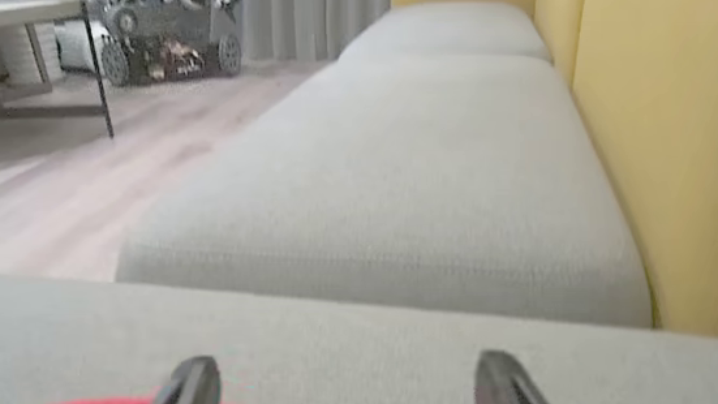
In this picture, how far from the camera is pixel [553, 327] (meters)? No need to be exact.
roughly 0.43 m
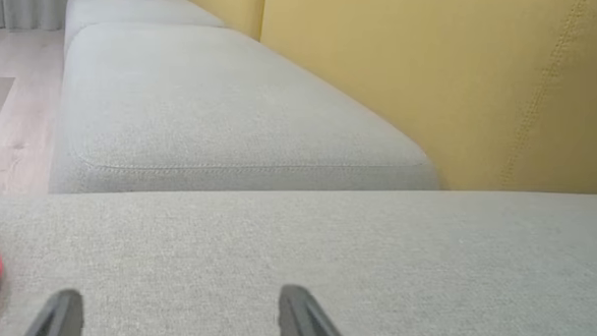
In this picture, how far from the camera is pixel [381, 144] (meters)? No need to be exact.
roughly 0.80 m
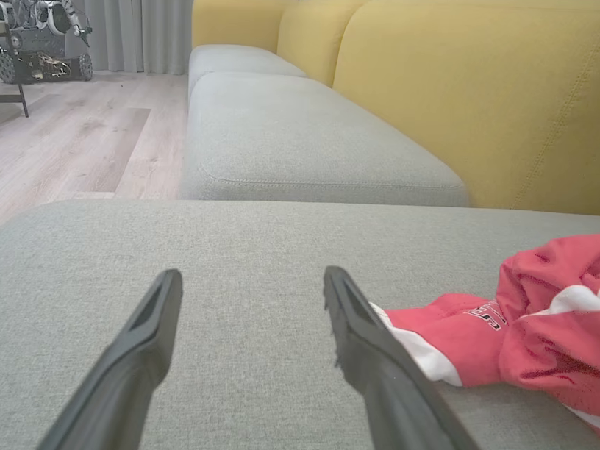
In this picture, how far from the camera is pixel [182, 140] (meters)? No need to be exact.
roughly 1.79 m
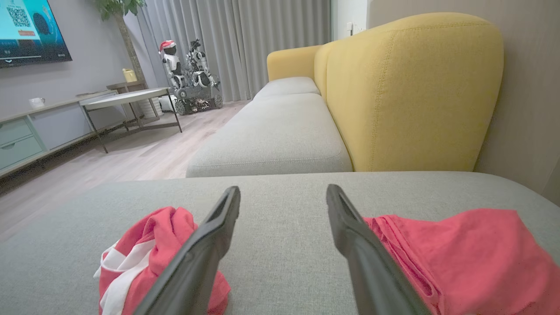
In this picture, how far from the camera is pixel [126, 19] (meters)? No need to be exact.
roughly 3.05 m
